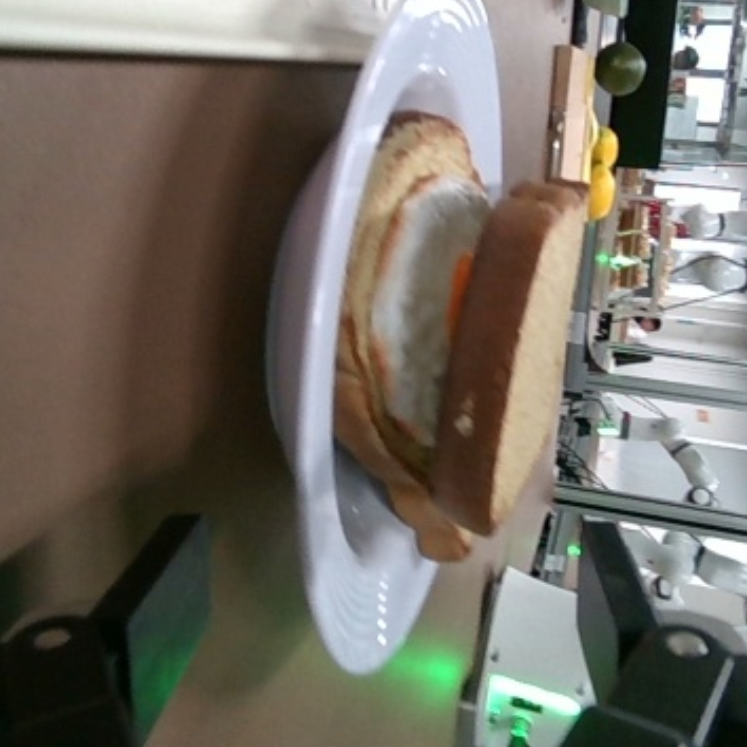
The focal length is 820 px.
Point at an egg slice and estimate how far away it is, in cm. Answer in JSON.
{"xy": [442, 218], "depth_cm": 26.5}
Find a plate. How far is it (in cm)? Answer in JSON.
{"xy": [431, 60], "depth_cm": 25.4}
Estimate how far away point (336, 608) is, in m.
0.206
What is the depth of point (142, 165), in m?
0.160
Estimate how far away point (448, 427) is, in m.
0.241
